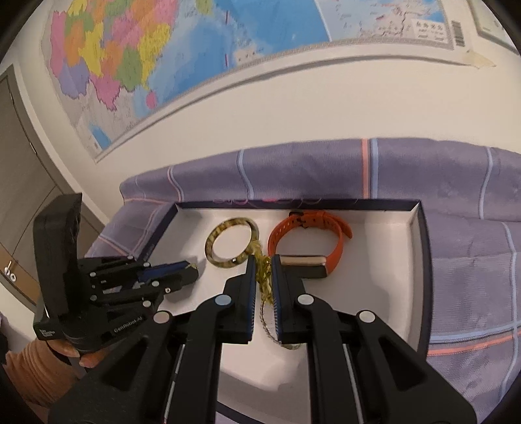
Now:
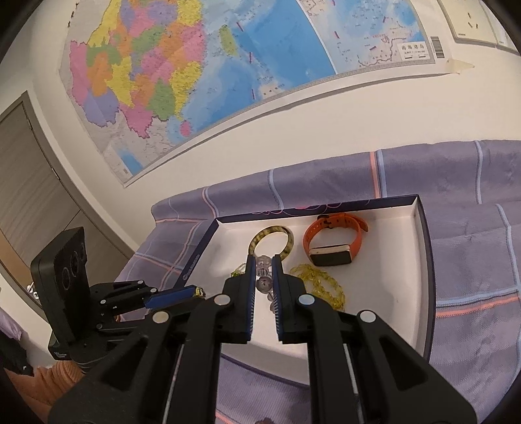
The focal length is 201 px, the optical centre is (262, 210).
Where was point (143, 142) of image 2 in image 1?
[110, 115]
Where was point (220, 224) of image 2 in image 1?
[179, 210]
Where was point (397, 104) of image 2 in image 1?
[402, 87]
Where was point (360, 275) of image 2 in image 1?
[337, 294]
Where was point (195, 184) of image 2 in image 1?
[161, 161]
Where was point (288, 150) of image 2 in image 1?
[262, 128]
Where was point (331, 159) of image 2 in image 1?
[314, 142]
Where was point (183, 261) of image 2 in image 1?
[140, 249]
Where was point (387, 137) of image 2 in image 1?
[385, 124]
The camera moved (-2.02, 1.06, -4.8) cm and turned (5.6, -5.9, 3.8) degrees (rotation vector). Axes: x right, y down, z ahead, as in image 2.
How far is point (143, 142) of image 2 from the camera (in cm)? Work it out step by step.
In image 1: (110, 115)
Lens distortion: too large to triangulate
Depth by eye ≈ 42.0 cm
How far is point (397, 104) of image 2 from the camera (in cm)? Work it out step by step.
In image 1: (402, 87)
Lens distortion: too large to triangulate
Depth by eye ≈ 18.1 cm
